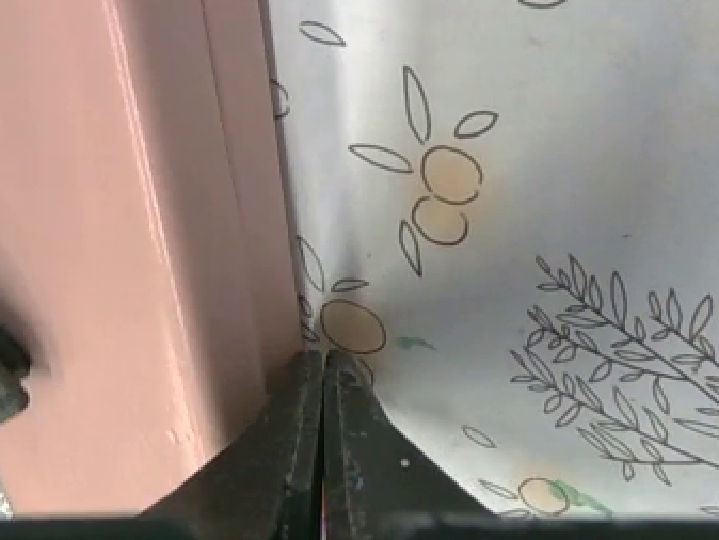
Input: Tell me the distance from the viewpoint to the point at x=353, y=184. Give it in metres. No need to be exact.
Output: That's 0.13 m.
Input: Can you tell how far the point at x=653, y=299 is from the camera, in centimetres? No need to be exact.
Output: 12 cm or so.
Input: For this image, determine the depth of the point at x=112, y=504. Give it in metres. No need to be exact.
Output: Roughly 0.16 m.
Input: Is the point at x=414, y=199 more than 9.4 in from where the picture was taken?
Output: no
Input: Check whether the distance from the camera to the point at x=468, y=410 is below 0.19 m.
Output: yes
